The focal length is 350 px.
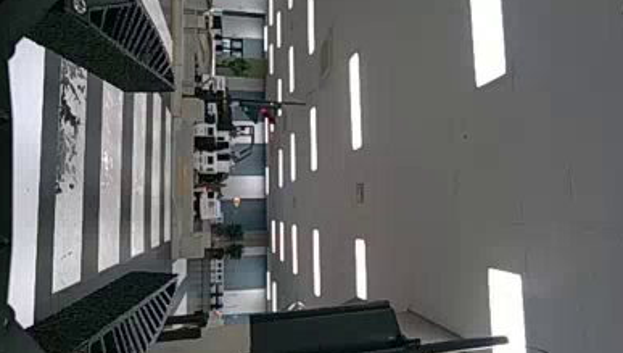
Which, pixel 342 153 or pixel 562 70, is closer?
pixel 562 70

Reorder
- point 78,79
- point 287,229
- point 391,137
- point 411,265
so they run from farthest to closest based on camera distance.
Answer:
point 287,229
point 391,137
point 411,265
point 78,79

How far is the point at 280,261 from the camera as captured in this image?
11.28 m

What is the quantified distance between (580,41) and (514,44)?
0.42m

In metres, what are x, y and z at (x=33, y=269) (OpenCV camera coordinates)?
(-0.485, 0.163, 0.592)

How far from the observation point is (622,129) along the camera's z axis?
145.5 cm

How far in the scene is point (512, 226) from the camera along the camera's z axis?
6.629ft

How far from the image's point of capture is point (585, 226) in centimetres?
160.2

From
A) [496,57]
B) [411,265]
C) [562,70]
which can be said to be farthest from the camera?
[411,265]

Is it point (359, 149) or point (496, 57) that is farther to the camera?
point (359, 149)

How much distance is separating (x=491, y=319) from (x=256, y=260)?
13142mm

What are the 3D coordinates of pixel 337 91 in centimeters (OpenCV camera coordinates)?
(40.4, -134.9, 555.9)

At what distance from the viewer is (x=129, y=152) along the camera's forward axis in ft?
12.21

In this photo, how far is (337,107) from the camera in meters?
5.55

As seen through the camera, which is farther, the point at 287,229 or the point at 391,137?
the point at 287,229

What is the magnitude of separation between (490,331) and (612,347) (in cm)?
76.1

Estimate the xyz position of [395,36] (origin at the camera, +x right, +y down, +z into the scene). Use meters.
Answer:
(0.851, -1.428, 3.585)

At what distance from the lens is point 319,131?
6601mm

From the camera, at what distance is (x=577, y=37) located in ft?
5.42

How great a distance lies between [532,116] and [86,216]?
3.04 metres

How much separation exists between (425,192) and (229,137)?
26.907 feet

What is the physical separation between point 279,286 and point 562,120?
10.82m

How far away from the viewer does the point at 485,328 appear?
7.340 feet
